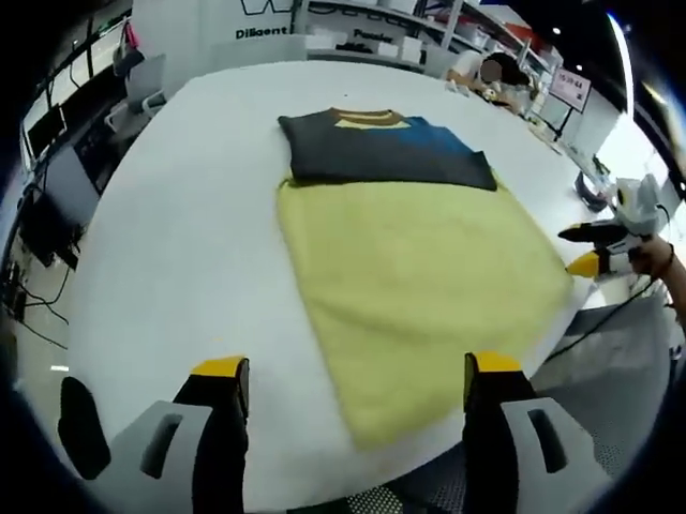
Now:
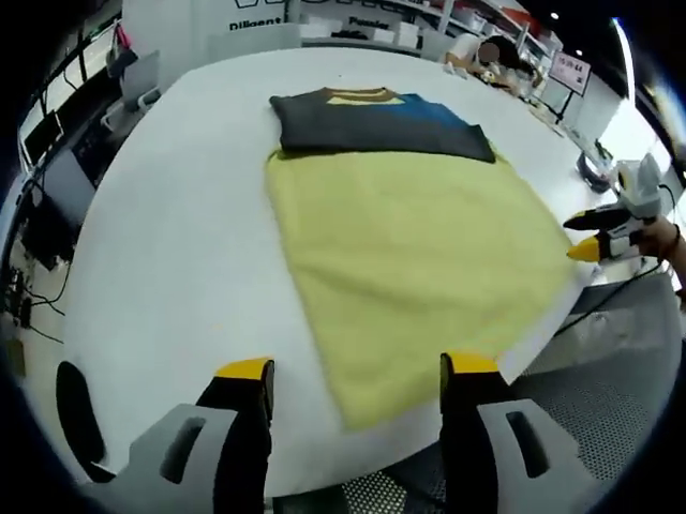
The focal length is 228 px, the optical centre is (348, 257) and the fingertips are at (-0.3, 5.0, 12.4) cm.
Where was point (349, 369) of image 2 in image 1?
[357, 395]
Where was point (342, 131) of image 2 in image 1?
[351, 159]
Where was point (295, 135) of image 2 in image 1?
[305, 162]
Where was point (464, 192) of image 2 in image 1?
[466, 224]
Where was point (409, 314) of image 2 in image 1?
[411, 345]
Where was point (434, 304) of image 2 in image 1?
[435, 335]
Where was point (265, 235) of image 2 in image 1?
[277, 266]
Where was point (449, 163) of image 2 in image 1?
[453, 193]
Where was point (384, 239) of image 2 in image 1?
[389, 273]
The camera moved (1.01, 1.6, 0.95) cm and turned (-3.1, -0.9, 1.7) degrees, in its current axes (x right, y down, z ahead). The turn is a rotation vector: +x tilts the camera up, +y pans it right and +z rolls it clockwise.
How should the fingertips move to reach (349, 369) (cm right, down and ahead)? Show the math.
In image 1: (357, 395)
Lens distortion: too large to triangulate
Estimated depth ~ 12.3 cm
Right of the camera ~ 0.1 cm
Down from the camera ~ 6.6 cm
Offset = (right, down, depth) - fingertips = (0.1, 6.6, 12.3) - (-0.3, 5.0, 12.4) = (0.4, 1.6, -0.1) cm
Would the fingertips close on that exact spot? maybe
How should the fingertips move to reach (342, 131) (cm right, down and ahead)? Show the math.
In image 1: (351, 159)
Lens distortion: too large to triangulate
Estimated depth ~ 23.6 cm
Right of the camera ~ -0.7 cm
Down from the camera ~ -14.7 cm
Offset = (right, down, depth) - fingertips = (-0.7, -14.7, 23.6) - (-0.3, 5.0, 12.4) = (-0.4, -19.7, 11.2) cm
Would the fingertips close on that exact spot? no
